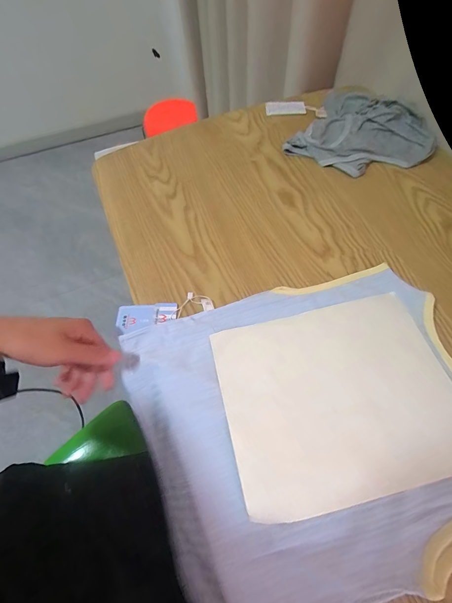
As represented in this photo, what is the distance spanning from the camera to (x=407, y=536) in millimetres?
259

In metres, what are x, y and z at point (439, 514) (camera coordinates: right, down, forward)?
(0.200, 0.200, 0.268)

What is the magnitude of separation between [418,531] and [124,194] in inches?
22.43

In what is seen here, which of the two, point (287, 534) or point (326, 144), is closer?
point (287, 534)

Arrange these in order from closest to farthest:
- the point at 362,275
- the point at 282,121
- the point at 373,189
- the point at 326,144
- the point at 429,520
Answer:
the point at 429,520, the point at 362,275, the point at 373,189, the point at 326,144, the point at 282,121

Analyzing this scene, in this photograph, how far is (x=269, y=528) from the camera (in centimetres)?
26.6

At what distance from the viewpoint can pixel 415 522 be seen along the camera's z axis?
26.4cm

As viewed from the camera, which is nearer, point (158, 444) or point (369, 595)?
point (369, 595)

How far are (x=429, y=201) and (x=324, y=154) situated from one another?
191 millimetres

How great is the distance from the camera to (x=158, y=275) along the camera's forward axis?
0.404 m

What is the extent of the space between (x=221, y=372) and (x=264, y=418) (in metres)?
0.068

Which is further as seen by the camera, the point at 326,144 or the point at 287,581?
the point at 326,144

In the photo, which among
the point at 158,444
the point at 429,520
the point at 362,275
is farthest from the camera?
the point at 362,275

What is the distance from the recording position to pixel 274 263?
0.413m

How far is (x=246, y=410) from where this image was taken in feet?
1.023

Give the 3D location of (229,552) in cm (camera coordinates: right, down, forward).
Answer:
(0.3, 23.0, 26.2)

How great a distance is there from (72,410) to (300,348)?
1006mm

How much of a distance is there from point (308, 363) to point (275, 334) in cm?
5.1

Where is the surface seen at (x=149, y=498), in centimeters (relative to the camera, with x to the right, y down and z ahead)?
(-11.7, 30.1, 43.6)

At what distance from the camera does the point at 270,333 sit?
1.169 ft

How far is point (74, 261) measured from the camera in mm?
1396

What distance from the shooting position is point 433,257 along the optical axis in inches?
15.90

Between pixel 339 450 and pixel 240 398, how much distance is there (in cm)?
11.4
